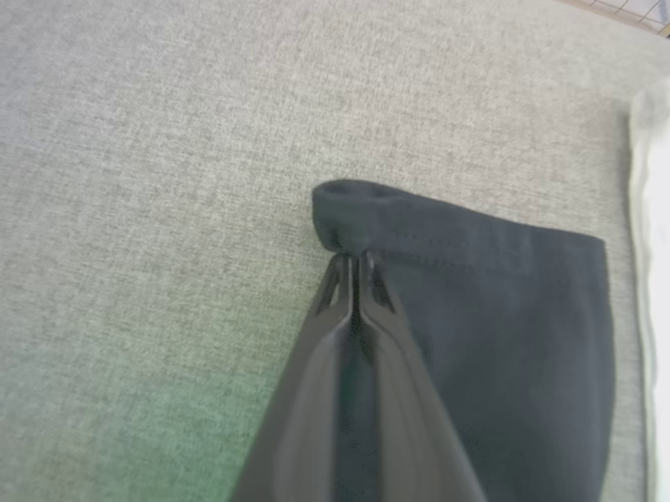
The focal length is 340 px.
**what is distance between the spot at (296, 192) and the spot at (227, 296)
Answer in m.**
Approximately 0.041 m

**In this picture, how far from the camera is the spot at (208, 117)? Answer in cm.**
Approximately 12.2 cm

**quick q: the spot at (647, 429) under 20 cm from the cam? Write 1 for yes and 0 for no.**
1

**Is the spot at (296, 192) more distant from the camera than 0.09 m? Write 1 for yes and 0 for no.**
1

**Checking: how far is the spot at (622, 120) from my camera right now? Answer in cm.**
Approximately 13.6 cm

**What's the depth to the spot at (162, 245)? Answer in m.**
Approximately 0.110 m

